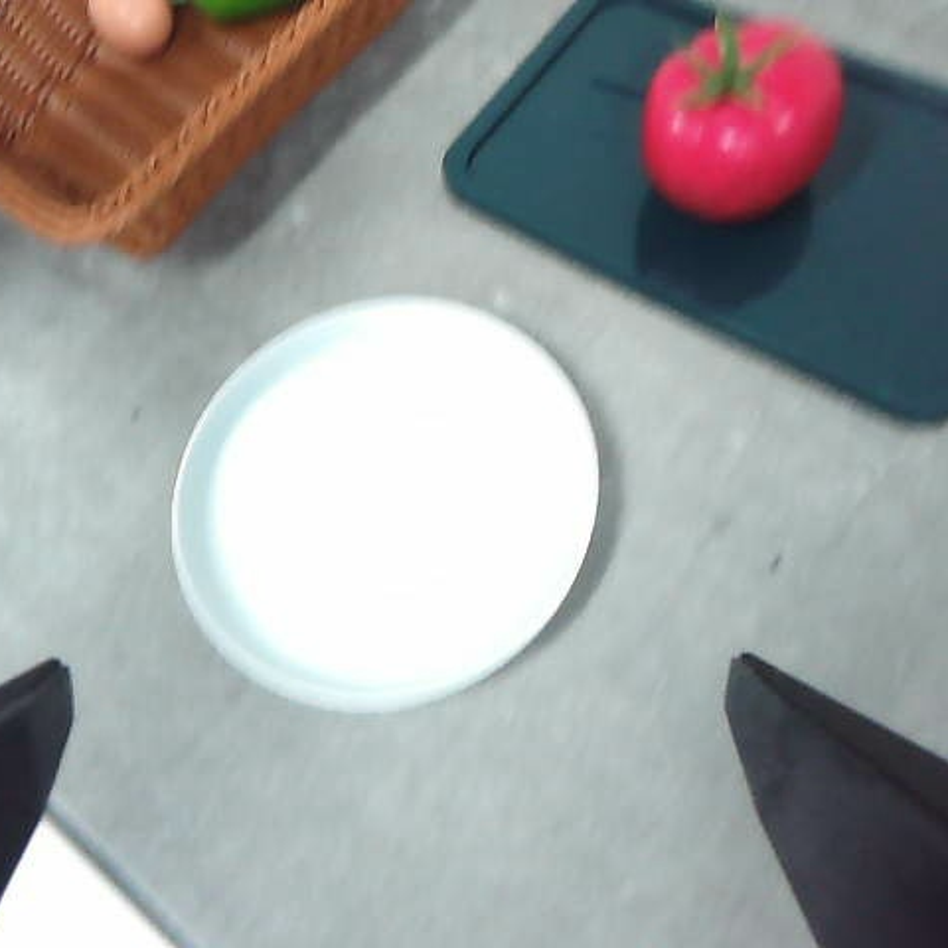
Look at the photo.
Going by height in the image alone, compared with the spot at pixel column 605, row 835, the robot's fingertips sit higher.
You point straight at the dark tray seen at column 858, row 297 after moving 195 mm right and 4 mm up.
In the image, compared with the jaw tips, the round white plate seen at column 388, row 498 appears higher.
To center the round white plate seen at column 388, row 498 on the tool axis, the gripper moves 5 mm left and 81 mm down.
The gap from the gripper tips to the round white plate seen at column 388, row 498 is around 270 mm.
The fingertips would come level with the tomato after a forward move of 279 mm.
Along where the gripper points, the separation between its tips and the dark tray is 277 mm.
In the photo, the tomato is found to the right of the gripper.
